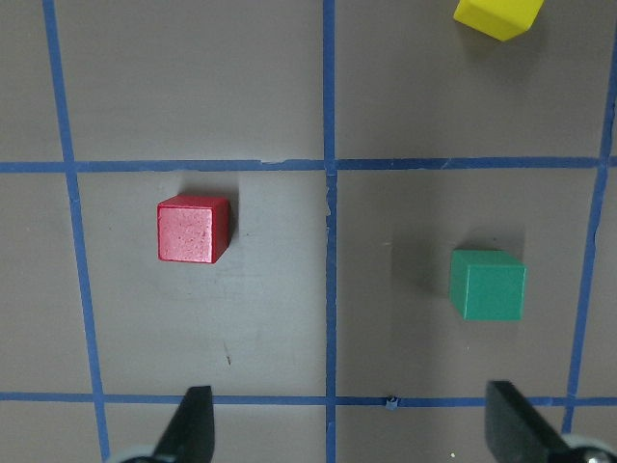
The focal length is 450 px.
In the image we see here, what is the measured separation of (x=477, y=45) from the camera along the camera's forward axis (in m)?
0.376

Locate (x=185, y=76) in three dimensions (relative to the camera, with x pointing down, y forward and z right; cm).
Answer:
(-13.6, 38.9, -10.9)

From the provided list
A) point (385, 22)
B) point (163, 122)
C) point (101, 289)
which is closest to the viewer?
point (385, 22)

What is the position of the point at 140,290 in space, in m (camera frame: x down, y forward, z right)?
(0.056, 0.435, -0.166)

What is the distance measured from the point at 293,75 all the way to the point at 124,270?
24.2cm

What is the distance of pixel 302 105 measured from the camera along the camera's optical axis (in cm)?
39.2

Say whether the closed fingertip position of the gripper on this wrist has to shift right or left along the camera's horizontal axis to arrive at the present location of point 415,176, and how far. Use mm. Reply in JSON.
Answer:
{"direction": "right", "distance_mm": 81}

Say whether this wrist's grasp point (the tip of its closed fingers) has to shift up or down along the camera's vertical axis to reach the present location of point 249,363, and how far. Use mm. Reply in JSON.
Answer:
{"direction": "down", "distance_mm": 73}

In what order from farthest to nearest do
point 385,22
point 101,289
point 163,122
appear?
1. point 101,289
2. point 163,122
3. point 385,22

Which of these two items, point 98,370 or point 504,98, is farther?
point 98,370

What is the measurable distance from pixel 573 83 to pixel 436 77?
11.7 cm

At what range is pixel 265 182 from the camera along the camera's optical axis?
0.408 m

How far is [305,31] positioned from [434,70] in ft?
0.377

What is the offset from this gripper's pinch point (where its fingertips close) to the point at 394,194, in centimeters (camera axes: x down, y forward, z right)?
(-9.3, 24.6, 6.4)

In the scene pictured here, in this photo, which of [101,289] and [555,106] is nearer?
[555,106]

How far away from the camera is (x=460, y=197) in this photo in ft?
1.329

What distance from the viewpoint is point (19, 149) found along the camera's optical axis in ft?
1.337

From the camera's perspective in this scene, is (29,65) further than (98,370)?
No

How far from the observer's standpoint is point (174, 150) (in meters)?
0.404

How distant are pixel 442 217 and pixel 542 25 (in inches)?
7.02

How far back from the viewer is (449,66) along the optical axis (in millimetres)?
380

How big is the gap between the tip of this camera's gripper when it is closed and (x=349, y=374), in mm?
301

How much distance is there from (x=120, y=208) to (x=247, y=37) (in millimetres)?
194

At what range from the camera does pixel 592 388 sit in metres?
0.443

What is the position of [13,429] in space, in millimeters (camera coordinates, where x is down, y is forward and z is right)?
(210, 474, -318)

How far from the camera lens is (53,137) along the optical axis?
40.4cm

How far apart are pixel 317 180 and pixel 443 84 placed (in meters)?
0.136
